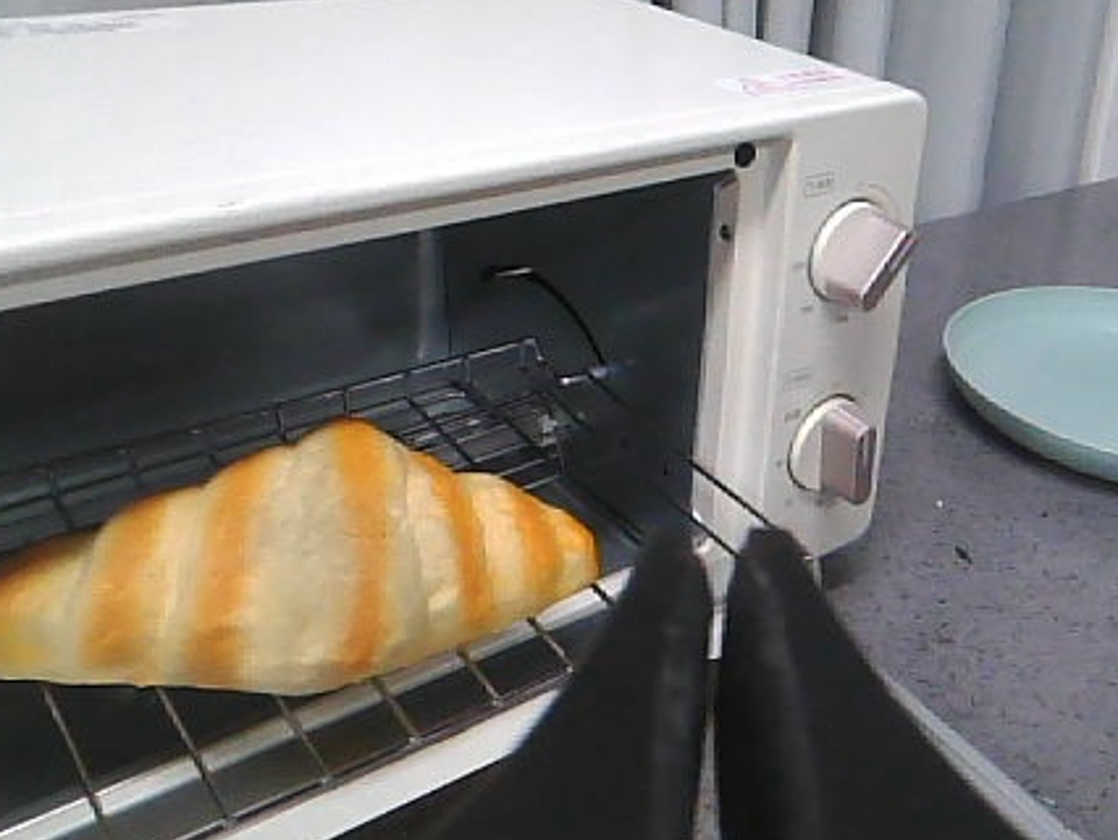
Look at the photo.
What's the bread's width?
[A] 22.0 cm
[B] 6.2 cm
[C] 9.4 cm
[D] 14.4 cm
Answer: [B]
Say which is nearer to the lens: the bread or the oven.
[A] the oven
[B] the bread
Answer: [B]
